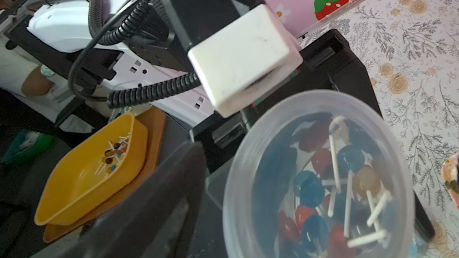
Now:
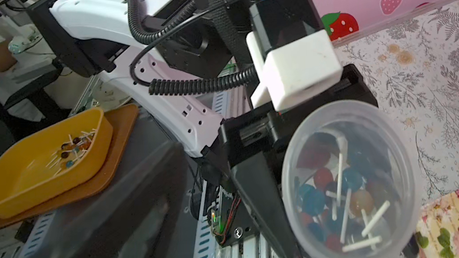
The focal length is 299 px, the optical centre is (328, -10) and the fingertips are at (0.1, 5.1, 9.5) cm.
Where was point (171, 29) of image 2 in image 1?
[127, 24]
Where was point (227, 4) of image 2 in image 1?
out of view
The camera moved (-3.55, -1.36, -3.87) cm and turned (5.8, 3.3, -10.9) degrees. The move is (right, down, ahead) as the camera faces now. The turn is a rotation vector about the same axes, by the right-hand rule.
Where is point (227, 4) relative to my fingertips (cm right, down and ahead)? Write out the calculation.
Same point in image 1: out of view, so can't triangulate
Depth: about 21.7 cm
Right of the camera = (x - centre x) * depth / focal length = (227 - 328) * 21.7 / 299 = -7.3 cm
Down from the camera = (y - centre y) * depth / focal length = (4 - (-10)) * 21.7 / 299 = 1.0 cm
From the fingertips = (right, down, depth) - fingertips = (-7.3, 1.0, 21.7) - (0.1, 5.1, 9.5) = (-7.4, -4.1, 12.2) cm
Between the fingers? no
